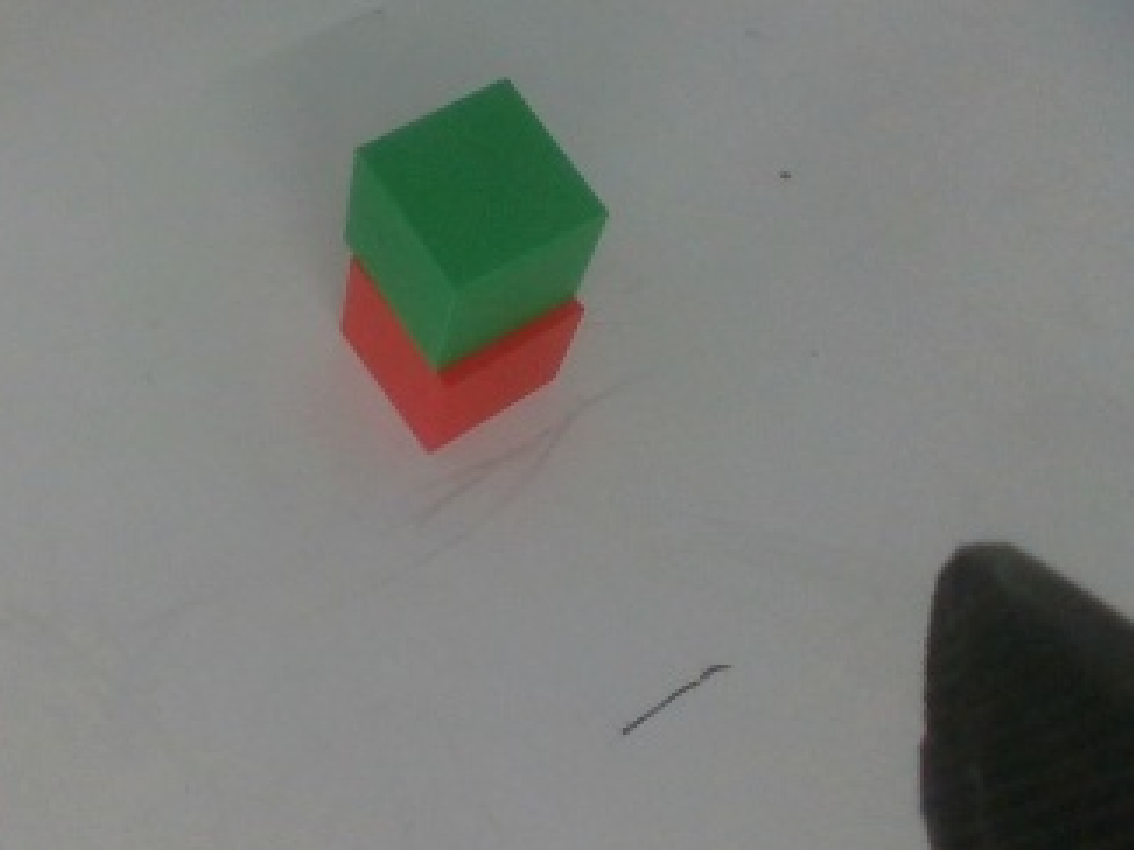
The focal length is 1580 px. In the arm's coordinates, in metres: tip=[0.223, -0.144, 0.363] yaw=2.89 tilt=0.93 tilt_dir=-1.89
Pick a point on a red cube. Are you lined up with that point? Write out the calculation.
Red cube: at (463, 369)
Spot straight below the gripper: below the picture
Offset right in the picture ~ 0.034 m
Offset up in the picture ~ 0.177 m
Picture right, in the arm's axes = (cos(yaw), sin(yaw)) = (cos(2.89), sin(2.89)) = (-0.969, 0.249)
Picture up, in the arm's axes = (-sin(yaw), cos(yaw)) = (-0.249, -0.969)
Move = offset right * picture right + offset up * picture up = 0.034 * (-0.969, 0.249) + 0.177 * (-0.249, -0.969) = (-0.077, -0.163) m
New position = tip + move = (0.223, -0.144) + (-0.077, -0.163) = (0.146, -0.307) m
Length of the move = sqrt((-0.077)**2 + (-0.163)**2) = 0.180 m
Lined up (within 0.02 m)? 0.180 >= 0.02, so no
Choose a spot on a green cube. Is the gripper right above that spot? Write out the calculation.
Green cube: at (477, 208)
Spot straight below the gripper: below the picture
Offset right in the picture ~ 0.033 m
Offset up in the picture ~ 0.194 m
Picture right, in the arm's axes = (cos(yaw), sin(yaw)) = (cos(2.89), sin(2.89)) = (-0.969, 0.249)
Picture up, in the arm's axes = (-sin(yaw), cos(yaw)) = (-0.249, -0.969)
Move = offset right * picture right + offset up * picture up = 0.033 * (-0.969, 0.249) + 0.194 * (-0.249, -0.969) = (-0.080, -0.180) m
New position = tip + move = (0.223, -0.144) + (-0.080, -0.180) = (0.143, -0.324) m
Length of the move = sqrt((-0.080)**2 + (-0.180)**2) = 0.197 m
Lined up (within 0.02 m)? 0.197 >= 0.02, so no
